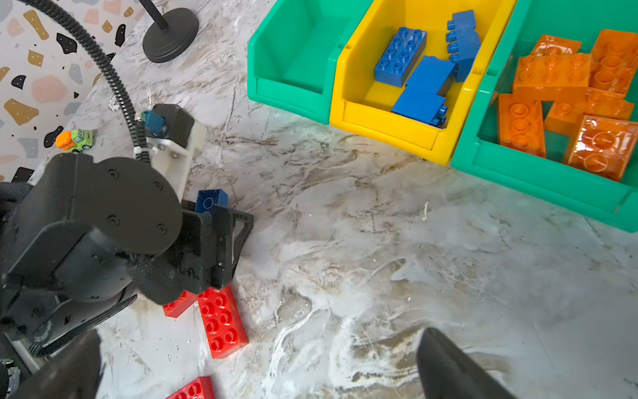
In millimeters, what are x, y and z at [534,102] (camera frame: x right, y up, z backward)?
(190, 84, -326)

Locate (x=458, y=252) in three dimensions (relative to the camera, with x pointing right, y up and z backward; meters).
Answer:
(0.116, -0.040, -0.312)

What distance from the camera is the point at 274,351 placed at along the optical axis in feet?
1.03

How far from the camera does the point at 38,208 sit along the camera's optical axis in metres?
0.13

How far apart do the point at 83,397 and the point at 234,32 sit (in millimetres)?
521

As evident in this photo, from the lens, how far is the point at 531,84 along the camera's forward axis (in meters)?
0.31

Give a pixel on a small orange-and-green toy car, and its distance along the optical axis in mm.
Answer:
[76,139], 457 mm

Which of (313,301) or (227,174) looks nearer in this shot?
(313,301)

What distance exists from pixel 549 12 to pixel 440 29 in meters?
0.10

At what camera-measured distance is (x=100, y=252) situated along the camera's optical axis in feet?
0.47

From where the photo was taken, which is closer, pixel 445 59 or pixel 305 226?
pixel 305 226

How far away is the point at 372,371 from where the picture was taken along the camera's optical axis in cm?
29.3

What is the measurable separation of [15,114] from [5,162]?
8.6 centimetres

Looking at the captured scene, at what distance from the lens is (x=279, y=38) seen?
39.3 cm

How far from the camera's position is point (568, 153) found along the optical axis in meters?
0.30

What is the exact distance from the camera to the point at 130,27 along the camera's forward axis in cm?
63.5

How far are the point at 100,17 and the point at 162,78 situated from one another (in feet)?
0.86

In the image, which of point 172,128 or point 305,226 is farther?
point 305,226
